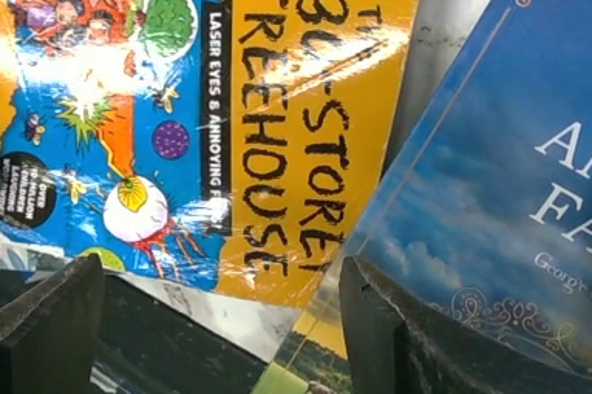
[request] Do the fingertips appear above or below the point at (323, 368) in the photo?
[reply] Above.
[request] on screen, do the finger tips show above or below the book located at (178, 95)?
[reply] Below.
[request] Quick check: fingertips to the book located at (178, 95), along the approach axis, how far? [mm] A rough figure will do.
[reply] 89 mm.
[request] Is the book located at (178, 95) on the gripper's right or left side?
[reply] Left.
